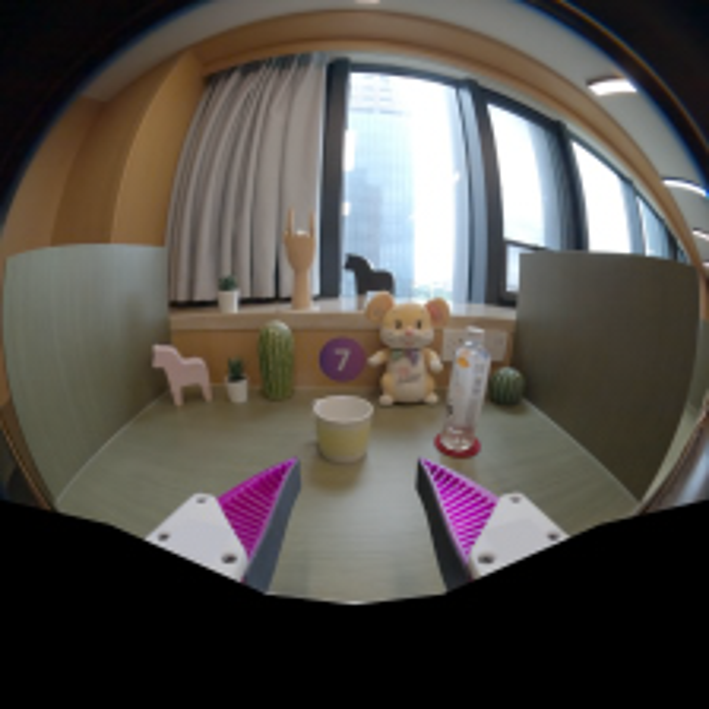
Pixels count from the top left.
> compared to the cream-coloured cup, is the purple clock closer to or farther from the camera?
farther
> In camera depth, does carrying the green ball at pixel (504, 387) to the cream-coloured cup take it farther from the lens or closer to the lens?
closer
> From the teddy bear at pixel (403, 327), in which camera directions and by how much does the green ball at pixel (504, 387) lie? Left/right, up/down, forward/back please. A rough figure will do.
0.26 metres to the right / 0.14 metres down / 0.01 metres forward
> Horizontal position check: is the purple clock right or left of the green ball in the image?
left
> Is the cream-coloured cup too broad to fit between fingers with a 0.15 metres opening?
no
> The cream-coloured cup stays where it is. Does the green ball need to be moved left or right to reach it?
left
